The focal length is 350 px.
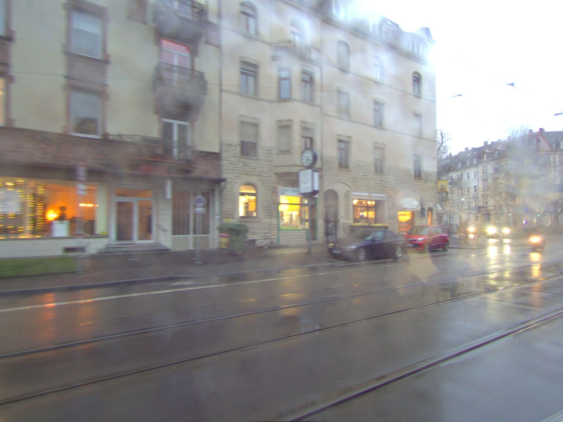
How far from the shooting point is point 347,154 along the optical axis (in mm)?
25117

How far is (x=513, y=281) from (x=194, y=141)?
15369 millimetres

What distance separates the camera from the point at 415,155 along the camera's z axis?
1193 inches

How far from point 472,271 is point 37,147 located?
1692cm

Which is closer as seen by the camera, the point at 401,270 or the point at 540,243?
the point at 401,270

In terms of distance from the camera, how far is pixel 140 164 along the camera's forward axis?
1615 cm

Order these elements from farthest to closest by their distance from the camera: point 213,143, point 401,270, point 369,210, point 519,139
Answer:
1. point 519,139
2. point 369,210
3. point 213,143
4. point 401,270

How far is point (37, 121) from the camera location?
14720mm

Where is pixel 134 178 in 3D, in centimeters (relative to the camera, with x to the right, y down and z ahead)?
(-703, -151, 1683)

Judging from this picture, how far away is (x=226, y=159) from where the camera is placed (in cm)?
1949

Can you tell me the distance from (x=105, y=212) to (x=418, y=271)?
44.8 ft

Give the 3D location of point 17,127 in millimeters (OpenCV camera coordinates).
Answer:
(-10710, -3275, 14353)

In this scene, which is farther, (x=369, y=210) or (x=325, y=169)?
(x=369, y=210)

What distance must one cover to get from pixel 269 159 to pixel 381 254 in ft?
28.1

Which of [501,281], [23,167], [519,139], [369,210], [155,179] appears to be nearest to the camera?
[501,281]

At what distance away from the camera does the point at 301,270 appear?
71.8 feet

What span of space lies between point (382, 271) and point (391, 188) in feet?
60.5

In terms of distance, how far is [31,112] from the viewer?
1460 cm

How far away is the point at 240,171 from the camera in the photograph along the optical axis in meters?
20.1

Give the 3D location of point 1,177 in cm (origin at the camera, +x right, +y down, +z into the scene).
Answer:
(-1152, -134, 1458)

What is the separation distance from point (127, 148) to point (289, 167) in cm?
882

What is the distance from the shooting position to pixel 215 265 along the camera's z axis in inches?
494

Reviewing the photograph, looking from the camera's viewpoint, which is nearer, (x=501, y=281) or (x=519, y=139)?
(x=501, y=281)
